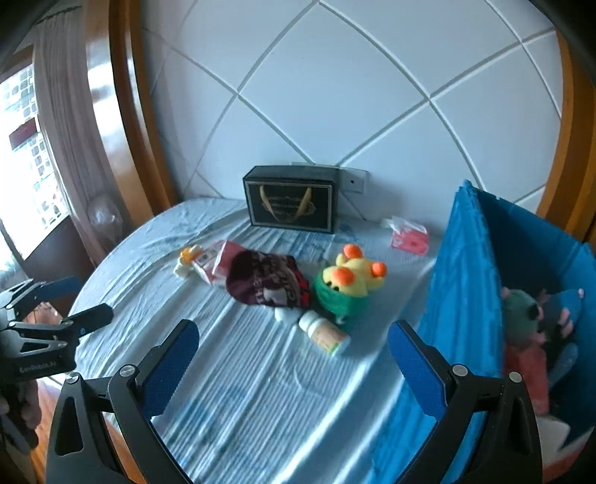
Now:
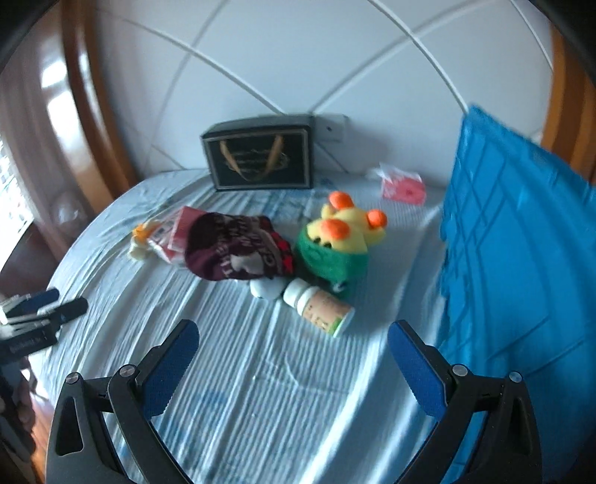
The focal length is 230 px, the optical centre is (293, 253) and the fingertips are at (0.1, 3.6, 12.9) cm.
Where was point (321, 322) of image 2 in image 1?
[324, 344]
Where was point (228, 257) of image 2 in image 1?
[261, 289]
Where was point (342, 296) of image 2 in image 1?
[342, 327]
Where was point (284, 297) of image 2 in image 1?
[299, 323]
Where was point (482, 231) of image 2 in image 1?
[444, 293]
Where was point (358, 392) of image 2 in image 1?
[344, 399]
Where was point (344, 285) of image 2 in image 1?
[345, 319]
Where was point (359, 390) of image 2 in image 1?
[345, 398]
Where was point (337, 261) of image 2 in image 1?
[342, 301]
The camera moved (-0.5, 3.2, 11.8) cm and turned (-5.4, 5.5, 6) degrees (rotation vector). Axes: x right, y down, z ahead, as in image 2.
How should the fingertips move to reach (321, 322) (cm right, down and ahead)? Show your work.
Match in image 1: (324, 344)
Lens distortion: too large to triangulate
Depth ≈ 30.7 cm
Right of the camera ≈ 3.8 cm
Down from the camera ≈ 9.5 cm
From the fingertips = (right, down, depth) − fingertips = (3.8, 9.5, 30.7) − (0.1, 3.6, 12.9) = (3.7, 5.9, 17.8) cm
Would closing now pinch that exact spot? no
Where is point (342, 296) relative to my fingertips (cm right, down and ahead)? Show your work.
Match in image 1: (342, 327)
Lens distortion: too large to triangulate
Depth ≈ 34.0 cm
Right of the camera ≈ 7.4 cm
Down from the camera ≈ 6.5 cm
From the fingertips = (right, down, depth) − fingertips = (7.4, 6.5, 34.0) − (0.1, 3.6, 12.9) = (7.3, 2.9, 21.1) cm
Would closing now pinch that exact spot? no
